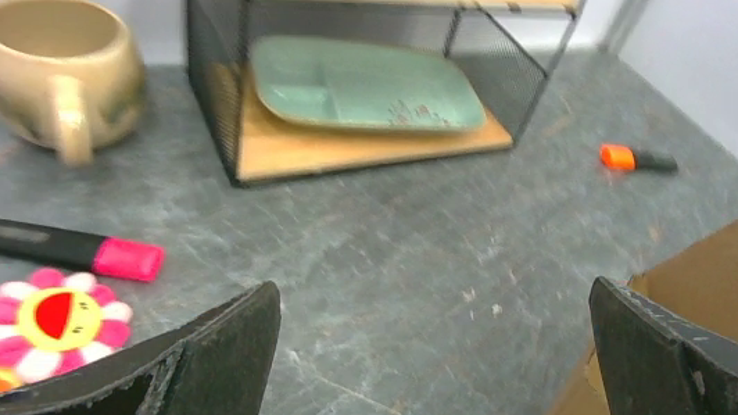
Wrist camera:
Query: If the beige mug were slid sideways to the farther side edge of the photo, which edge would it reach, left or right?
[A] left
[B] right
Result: B
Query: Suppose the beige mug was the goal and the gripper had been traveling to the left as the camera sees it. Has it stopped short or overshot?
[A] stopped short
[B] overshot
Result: A
